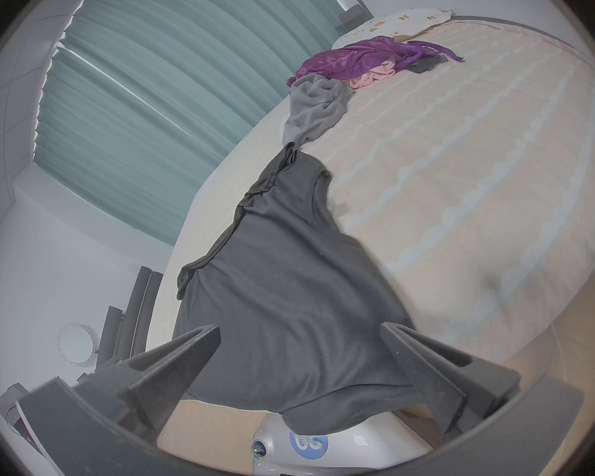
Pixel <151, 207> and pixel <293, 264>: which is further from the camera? Looks like pixel <151, 207>.
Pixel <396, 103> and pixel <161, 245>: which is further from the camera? Looks like pixel <161, 245>.
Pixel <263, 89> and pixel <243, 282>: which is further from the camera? Looks like pixel <263, 89>.
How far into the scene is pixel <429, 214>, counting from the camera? 15.1 centimeters or so.
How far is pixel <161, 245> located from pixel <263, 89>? They're about 236.8 centimeters apart.
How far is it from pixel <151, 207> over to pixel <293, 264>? Looks like 240.9 centimeters.
